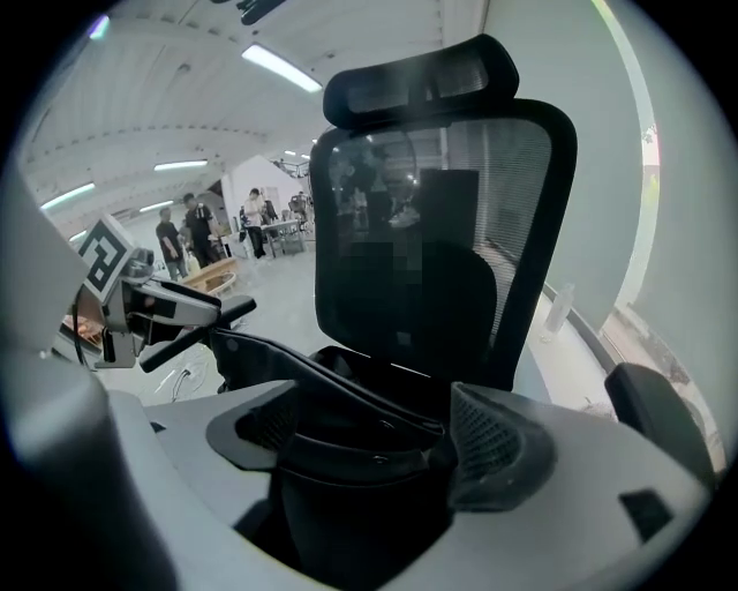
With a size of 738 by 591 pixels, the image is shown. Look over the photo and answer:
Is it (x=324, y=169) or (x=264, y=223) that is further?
(x=264, y=223)

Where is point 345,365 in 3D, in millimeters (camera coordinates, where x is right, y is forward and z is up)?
(-68, 427, -172)

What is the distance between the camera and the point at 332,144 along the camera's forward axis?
31.6 centimetres

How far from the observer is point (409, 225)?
0.289 meters

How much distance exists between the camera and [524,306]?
0.716ft

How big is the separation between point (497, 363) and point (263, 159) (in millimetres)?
6258

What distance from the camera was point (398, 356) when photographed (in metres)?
0.369

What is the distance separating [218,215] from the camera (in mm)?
4242

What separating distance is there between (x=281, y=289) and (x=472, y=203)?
2611mm

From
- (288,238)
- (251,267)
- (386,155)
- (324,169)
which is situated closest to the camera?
(386,155)

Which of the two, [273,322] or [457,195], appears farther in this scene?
[273,322]

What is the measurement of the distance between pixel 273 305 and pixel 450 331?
2.152 metres

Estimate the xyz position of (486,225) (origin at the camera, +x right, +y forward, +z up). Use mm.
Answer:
(174, 230, 110)

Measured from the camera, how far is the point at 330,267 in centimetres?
38.7

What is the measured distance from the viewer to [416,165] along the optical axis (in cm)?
25.9

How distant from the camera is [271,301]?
6.777 feet

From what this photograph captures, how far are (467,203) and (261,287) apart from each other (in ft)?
9.839

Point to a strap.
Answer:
[310,375]
